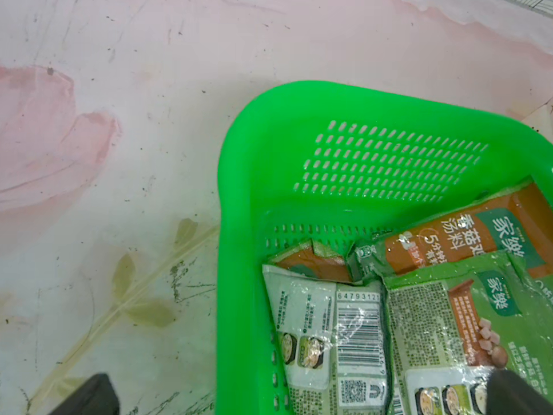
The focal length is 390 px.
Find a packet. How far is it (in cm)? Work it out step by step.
Position in the image: (326, 316)
Opposite edges: (289, 390), (387, 381)
Apparent size = sqrt((387 - 289)^2 + (390 - 381)^2) = 98 px
True size ≈ 5.9 cm
Distance from the camera = focal length * true size / apparent size = 390 * 5.9 / 98 = 23.5 cm
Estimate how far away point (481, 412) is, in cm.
23.2
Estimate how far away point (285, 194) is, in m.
0.281
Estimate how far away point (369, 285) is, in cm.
25.2
